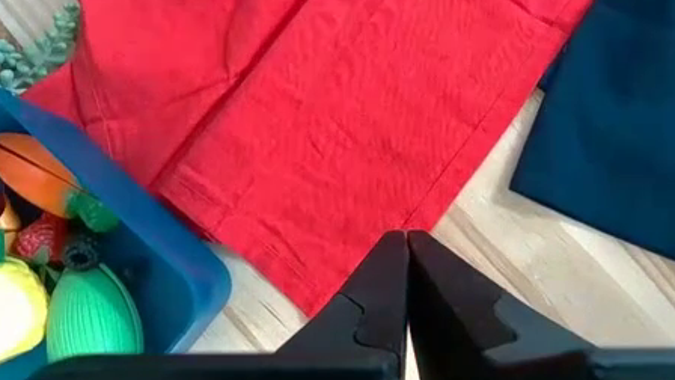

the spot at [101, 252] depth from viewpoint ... 12.5 in
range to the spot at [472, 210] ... 11.1 in
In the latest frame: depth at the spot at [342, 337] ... 2.5 in
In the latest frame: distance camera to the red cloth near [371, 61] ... 11.6 in
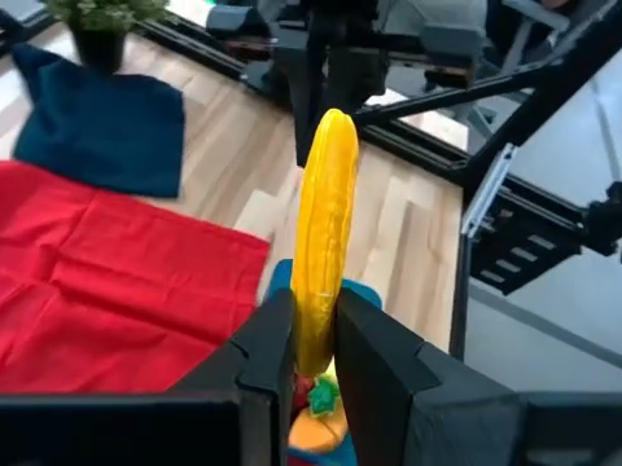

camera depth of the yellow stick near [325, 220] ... 4.0 in
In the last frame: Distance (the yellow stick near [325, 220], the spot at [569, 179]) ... 114.9 in
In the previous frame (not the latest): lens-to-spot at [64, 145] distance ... 10.8 in
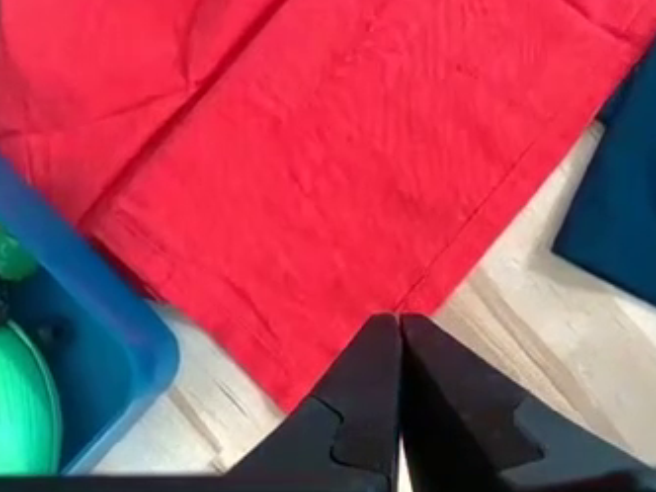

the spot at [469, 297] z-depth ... 11.2 in
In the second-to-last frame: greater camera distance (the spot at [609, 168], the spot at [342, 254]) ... the spot at [609, 168]
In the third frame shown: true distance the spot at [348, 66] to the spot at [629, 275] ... 6.1 in
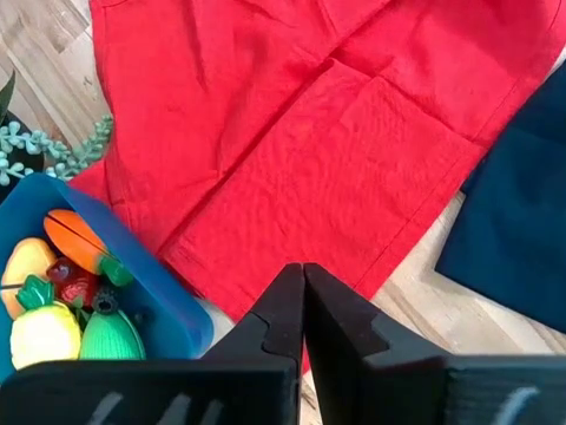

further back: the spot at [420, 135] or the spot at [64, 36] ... the spot at [64, 36]
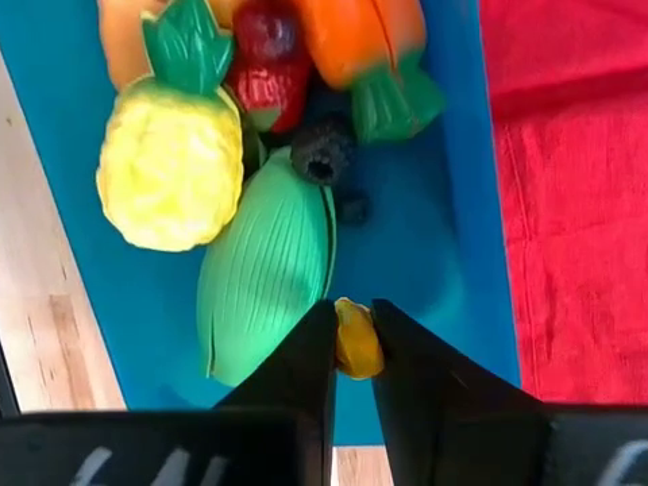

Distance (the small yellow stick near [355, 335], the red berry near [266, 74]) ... 3.7 in
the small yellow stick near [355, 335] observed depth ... 3.5 in
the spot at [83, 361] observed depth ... 9.0 in
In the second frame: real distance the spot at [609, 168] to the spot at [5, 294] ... 130.0 in
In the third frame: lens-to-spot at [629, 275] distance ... 10.6 in
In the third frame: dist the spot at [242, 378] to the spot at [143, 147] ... 4.7 in
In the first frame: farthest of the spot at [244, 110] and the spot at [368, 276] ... the spot at [244, 110]
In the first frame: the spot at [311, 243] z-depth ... 11.6 in
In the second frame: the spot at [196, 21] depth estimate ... 29.4 in
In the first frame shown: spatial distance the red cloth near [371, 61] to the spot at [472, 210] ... 4.2 in
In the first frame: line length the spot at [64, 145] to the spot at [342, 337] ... 10.4 in
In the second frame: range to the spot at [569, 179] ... 101.4 in
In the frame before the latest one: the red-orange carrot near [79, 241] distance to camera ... 11.5 in
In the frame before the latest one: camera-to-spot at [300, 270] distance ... 3.9 in
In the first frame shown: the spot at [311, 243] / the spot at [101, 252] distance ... 5.3 in
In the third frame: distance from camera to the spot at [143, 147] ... 12.1 in
